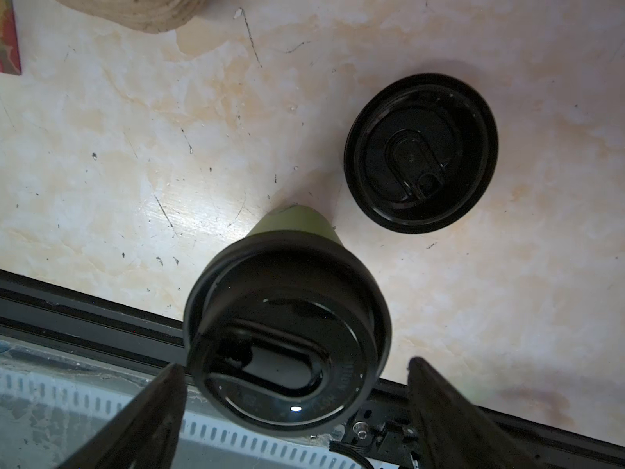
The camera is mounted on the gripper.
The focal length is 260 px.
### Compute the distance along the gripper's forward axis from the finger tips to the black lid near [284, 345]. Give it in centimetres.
roughly 0.7 cm

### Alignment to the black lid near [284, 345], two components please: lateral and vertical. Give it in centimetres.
left by 0.5 cm, up by 0.7 cm

